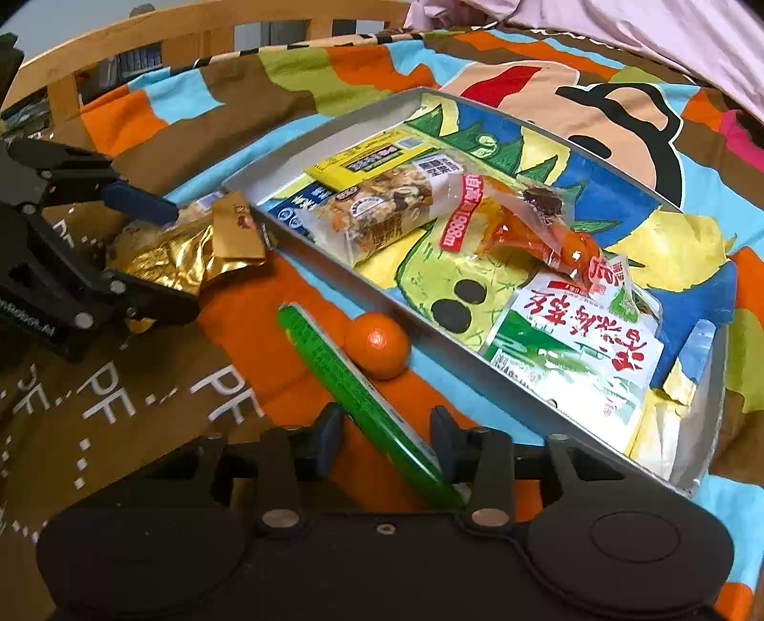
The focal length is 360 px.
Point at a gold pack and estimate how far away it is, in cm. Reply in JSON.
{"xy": [190, 252], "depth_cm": 18.2}
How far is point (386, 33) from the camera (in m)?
0.458
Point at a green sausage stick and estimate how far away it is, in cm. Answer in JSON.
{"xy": [362, 406], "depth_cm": 14.9}
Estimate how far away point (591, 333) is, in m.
0.174
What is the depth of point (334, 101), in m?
0.309
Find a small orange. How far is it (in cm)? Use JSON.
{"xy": [377, 344], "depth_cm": 16.7}
